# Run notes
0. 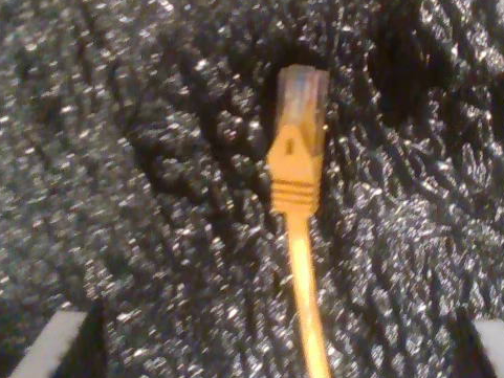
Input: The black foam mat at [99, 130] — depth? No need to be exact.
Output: about 167 mm
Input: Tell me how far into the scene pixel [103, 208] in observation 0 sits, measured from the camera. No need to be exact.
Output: about 177 mm
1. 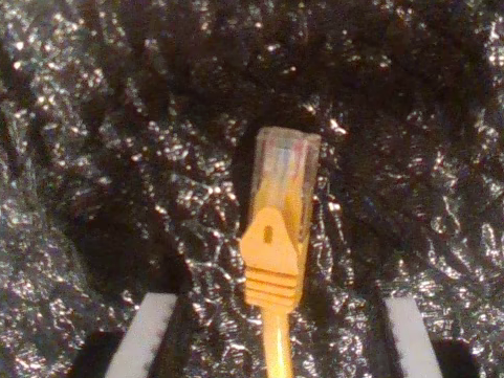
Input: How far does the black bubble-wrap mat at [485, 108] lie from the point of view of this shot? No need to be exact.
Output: about 126 mm
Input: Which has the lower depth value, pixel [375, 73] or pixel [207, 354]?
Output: pixel [375, 73]
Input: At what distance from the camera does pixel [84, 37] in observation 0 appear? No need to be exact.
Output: about 157 mm
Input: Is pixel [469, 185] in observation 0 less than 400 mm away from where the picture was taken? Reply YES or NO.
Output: YES
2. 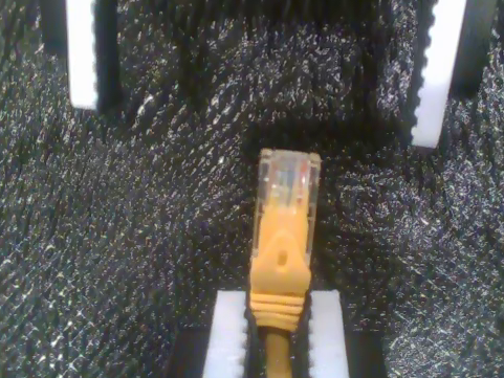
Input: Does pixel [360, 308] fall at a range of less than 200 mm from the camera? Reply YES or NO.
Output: NO
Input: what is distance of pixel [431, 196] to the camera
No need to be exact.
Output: about 390 mm
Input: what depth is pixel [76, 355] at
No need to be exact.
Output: about 415 mm
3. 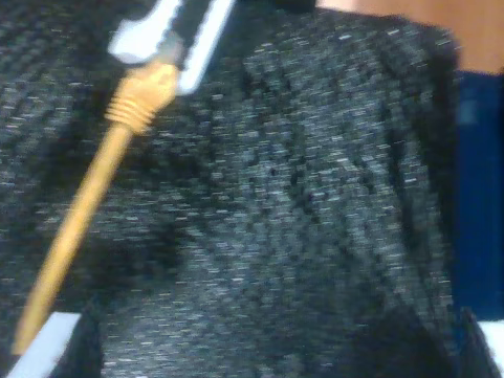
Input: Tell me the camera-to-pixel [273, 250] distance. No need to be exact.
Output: about 525 mm
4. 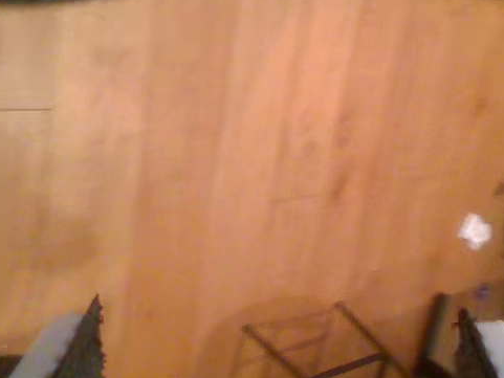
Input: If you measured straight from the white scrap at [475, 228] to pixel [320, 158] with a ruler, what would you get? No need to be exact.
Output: about 284 mm
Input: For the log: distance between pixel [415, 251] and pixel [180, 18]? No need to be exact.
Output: about 378 mm
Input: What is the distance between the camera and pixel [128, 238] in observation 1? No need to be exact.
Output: about 138 mm
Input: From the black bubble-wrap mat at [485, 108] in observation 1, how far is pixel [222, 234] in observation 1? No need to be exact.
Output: about 60 mm
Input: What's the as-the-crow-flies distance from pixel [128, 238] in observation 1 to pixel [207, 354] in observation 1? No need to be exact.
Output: about 38 mm
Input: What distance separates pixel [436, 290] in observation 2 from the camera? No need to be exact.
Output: about 385 mm
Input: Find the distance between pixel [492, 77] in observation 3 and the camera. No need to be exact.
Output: about 654 mm
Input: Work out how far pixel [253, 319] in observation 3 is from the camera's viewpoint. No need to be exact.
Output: about 513 mm
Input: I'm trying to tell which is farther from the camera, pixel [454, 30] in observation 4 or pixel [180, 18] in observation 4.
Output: pixel [454, 30] in observation 4
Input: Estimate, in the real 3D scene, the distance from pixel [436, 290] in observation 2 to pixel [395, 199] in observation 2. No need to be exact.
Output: about 60 mm
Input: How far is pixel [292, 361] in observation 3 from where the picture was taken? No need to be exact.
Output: about 516 mm
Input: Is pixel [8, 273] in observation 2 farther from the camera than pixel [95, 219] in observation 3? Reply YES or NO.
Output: NO
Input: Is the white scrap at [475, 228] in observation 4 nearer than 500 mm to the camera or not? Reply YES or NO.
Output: NO
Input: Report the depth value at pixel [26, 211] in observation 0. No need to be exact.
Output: about 176 mm
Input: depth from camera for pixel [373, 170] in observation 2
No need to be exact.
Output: about 396 mm
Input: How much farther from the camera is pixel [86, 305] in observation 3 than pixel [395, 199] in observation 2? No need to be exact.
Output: 89 mm
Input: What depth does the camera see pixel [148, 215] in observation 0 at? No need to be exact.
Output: about 178 mm
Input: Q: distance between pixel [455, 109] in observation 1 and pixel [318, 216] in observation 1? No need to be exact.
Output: about 36 mm
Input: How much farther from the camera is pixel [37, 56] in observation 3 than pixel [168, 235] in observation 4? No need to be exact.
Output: 87 mm
